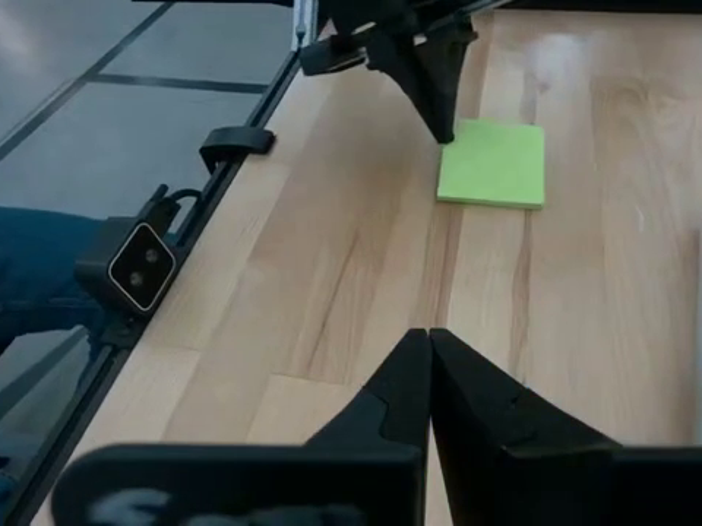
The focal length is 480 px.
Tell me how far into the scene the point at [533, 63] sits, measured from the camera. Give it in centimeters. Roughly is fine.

44 cm

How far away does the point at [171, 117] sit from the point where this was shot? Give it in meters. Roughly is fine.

1.96 m

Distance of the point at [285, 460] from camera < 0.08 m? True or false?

True

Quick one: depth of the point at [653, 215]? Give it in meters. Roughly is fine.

0.31 m

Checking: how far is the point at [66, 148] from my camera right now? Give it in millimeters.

1915 mm

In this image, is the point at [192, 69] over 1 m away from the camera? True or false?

True

